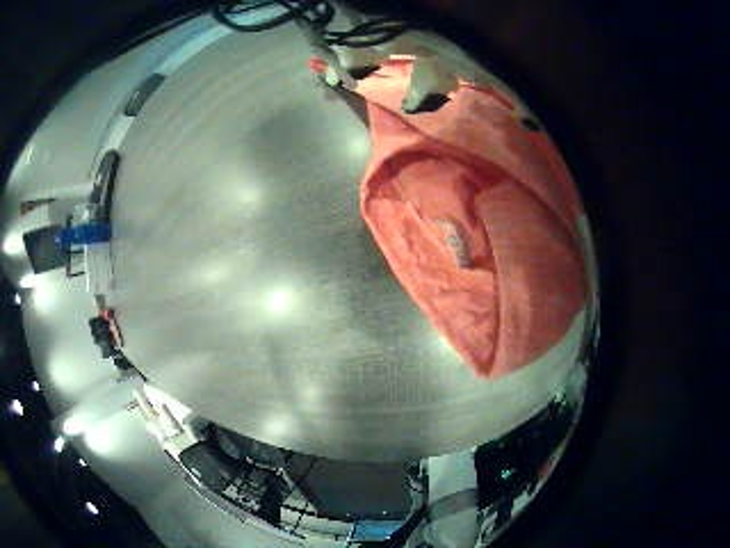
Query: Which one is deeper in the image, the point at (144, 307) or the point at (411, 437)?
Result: The point at (144, 307)
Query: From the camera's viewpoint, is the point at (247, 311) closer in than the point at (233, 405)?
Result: Yes
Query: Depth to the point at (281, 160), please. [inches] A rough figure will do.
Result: 5 inches
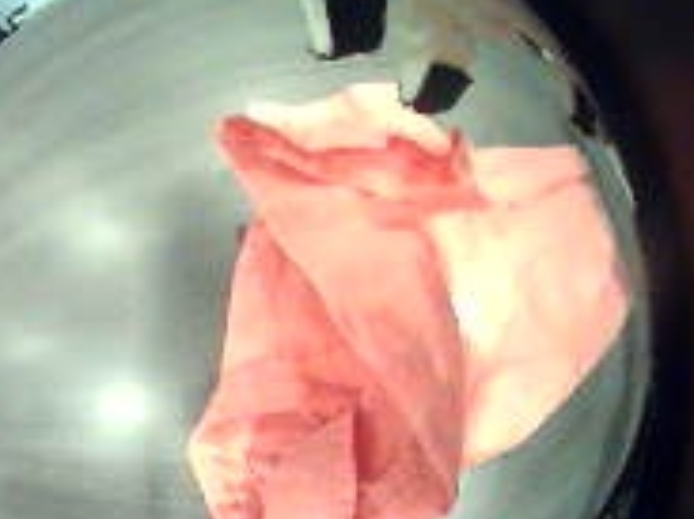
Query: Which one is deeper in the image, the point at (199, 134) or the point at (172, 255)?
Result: The point at (199, 134)
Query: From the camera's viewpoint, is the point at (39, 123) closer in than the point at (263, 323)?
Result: No
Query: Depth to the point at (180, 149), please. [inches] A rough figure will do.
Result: 9 inches
